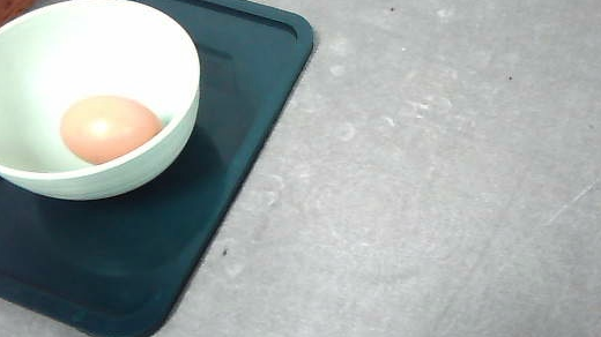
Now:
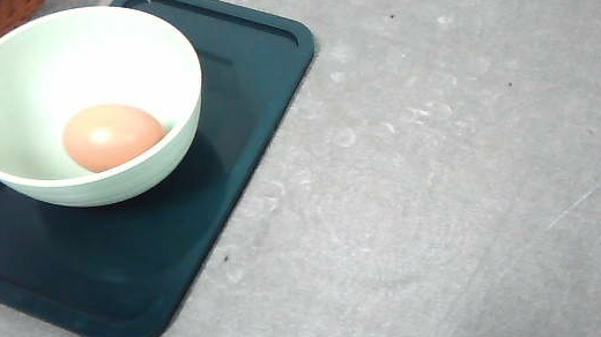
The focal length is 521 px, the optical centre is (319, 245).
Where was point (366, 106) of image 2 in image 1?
[366, 100]
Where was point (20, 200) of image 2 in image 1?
[17, 192]
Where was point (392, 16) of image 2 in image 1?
[392, 9]
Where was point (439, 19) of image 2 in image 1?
[439, 12]
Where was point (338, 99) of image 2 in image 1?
[337, 93]
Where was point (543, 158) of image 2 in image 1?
[544, 152]
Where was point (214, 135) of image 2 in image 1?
[213, 128]
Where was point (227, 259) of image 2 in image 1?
[225, 253]
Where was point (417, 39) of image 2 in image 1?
[417, 32]
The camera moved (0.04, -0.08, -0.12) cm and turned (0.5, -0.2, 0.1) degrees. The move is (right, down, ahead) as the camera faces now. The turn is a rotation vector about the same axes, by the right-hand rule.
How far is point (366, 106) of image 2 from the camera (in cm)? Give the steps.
In image 1: (366, 100)
Lens distortion: small
With the camera's turn undone = (366, 100) rotated by (-0.5, 0.2, -0.1) degrees = (367, 105)
Parallax in x = 367 - 366 = 1 px, too small to triangulate
Estimated depth ~ 36.8 cm
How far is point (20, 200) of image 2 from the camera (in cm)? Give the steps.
In image 1: (17, 192)
Lens distortion: small
With the camera's turn undone = (17, 192) rotated by (-0.5, 0.2, -0.1) degrees = (20, 197)
Parallax in y = 197 - 200 = -3 px, too small to triangulate
Estimated depth ~ 32.6 cm
